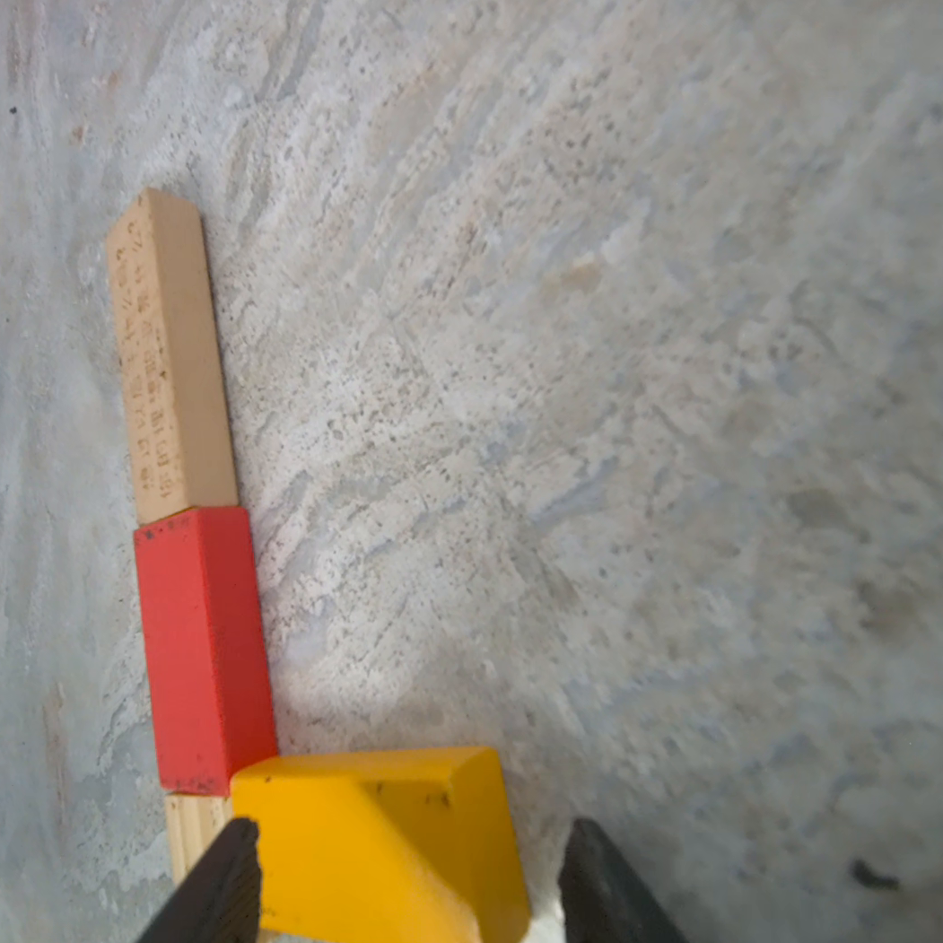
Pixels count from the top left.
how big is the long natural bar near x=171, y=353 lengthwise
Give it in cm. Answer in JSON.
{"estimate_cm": 7.4}
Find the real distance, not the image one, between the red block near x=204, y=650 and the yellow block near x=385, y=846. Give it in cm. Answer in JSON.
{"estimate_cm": 5.7}
